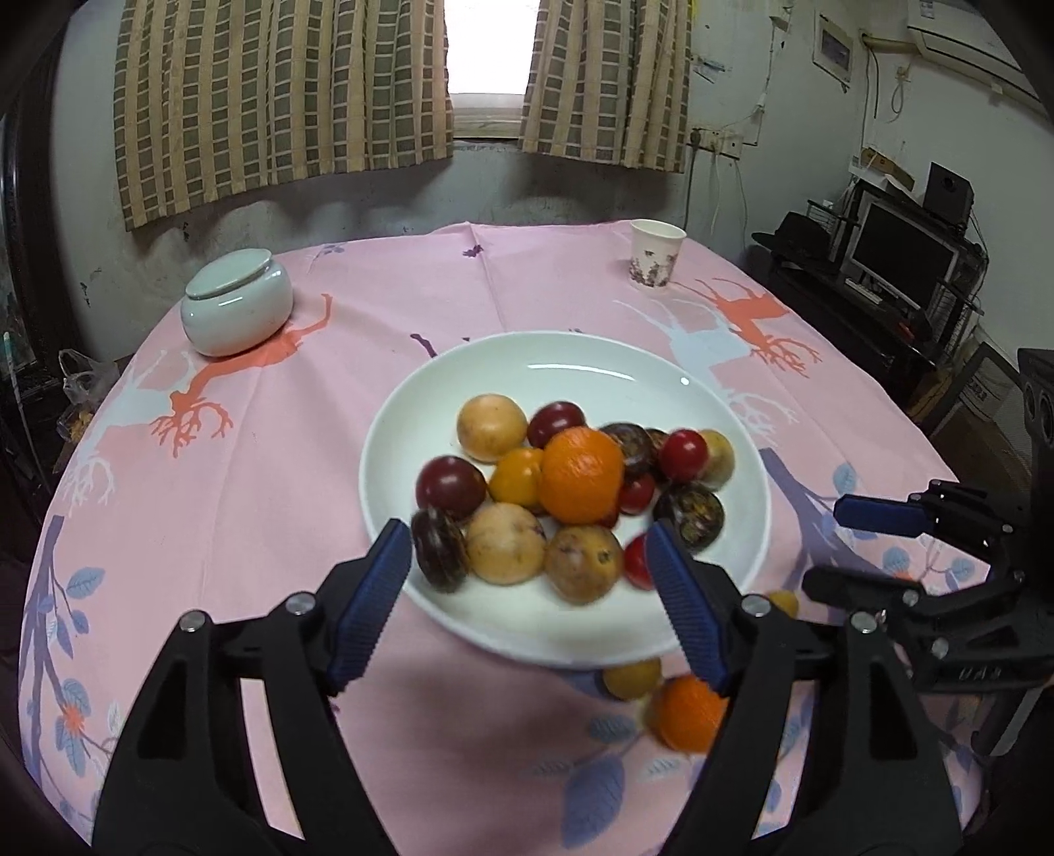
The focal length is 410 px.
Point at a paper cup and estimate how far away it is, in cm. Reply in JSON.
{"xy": [657, 241], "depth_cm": 43.6}
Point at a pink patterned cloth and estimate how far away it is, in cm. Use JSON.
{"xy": [206, 488], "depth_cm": 22.2}
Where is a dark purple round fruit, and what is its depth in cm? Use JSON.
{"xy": [452, 486], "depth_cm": 20.4}
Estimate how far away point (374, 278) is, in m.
0.457
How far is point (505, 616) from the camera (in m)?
0.186
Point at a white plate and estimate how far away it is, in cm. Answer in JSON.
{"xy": [616, 382], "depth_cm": 32.1}
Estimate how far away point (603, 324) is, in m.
0.416
